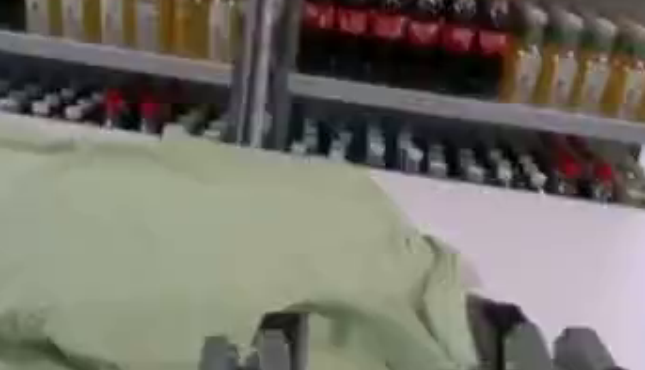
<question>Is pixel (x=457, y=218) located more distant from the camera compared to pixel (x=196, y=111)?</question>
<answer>no</answer>
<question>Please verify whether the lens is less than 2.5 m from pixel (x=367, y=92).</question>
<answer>yes</answer>
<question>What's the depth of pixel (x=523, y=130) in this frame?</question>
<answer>1.49 m</answer>
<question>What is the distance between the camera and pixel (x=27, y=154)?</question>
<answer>0.51 m</answer>
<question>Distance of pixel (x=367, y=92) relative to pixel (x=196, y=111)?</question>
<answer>0.42 m</answer>
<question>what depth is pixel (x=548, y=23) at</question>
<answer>1.23 m</answer>
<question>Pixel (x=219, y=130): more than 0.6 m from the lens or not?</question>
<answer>yes</answer>
